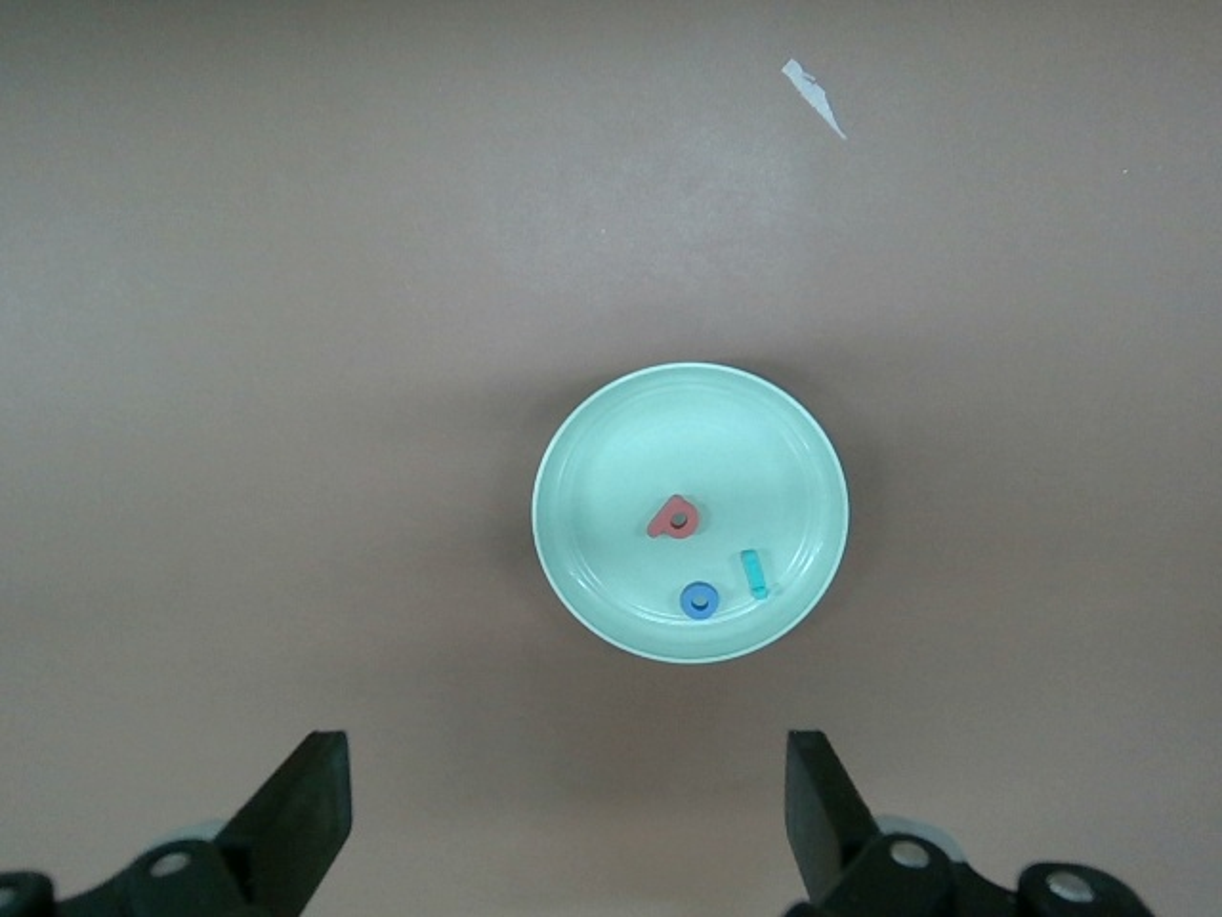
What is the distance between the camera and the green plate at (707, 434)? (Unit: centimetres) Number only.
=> 47.4
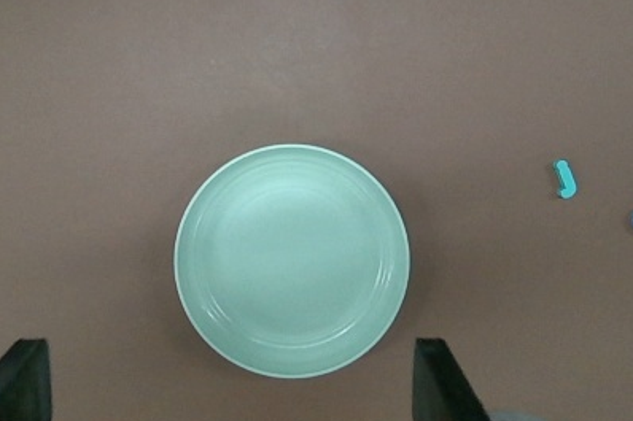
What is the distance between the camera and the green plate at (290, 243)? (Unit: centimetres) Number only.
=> 54.0
